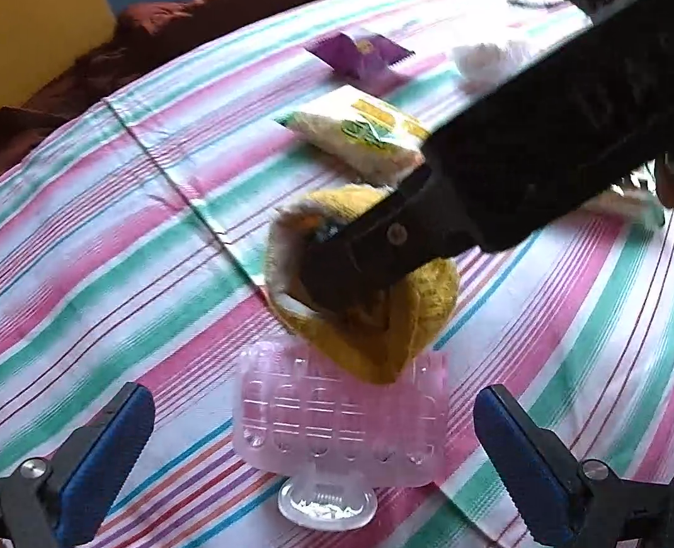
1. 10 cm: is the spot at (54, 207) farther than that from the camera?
yes
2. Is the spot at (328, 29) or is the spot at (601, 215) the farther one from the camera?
Looks like the spot at (328, 29).
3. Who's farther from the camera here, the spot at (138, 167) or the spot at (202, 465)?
The spot at (138, 167), by depth.
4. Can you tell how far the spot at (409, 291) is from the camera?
Its depth is about 10.3 cm.
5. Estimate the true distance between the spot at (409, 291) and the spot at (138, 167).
Close to 20.1 cm.
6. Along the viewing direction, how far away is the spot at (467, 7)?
35.1 cm.
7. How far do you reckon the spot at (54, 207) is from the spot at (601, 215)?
Around 34.5 cm.
